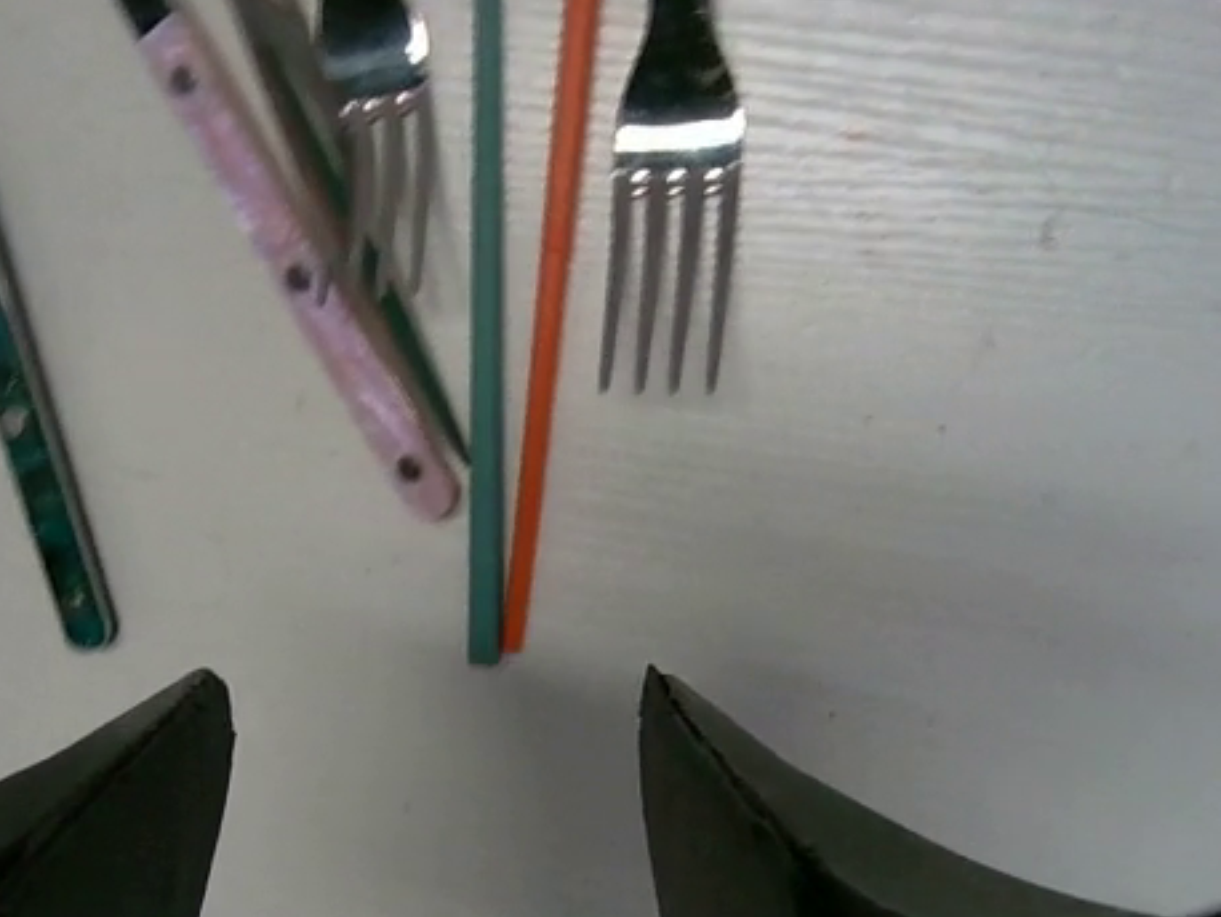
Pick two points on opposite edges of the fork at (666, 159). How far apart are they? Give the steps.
Physical size ≈ 2.4 cm
Opposite edges: (615, 156), (740, 165)
Size in the image = √((740 − 615)² + (165 − 156)²) = 125 px
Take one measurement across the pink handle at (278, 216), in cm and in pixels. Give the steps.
Physical size ≈ 11.7 cm
Opposite edges: (164, 18), (449, 510)
Size in the image = √((449 − 164)² + (510 − 18)²) = 569 px
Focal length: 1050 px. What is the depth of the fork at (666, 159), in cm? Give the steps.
Depth = focal length × physical size / size in the image = 1050 × 2.4 / 125 = 20.2 cm
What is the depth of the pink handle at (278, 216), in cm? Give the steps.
Depth = focal length × physical size / size in the image = 1050 × 11.7 / 569 = 21.6 cm
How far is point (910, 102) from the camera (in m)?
0.188
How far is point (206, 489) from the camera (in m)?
0.244
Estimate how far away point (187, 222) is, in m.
0.230
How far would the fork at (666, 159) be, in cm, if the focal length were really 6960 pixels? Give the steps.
Depth = focal length × physical size / size in the image = 6960 × 2.4 / 125 = 133.6 cm
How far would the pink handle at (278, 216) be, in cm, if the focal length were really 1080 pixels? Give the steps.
Depth = focal length × physical size / size in the image = 1080 × 11.7 / 569 = 22.2 cm
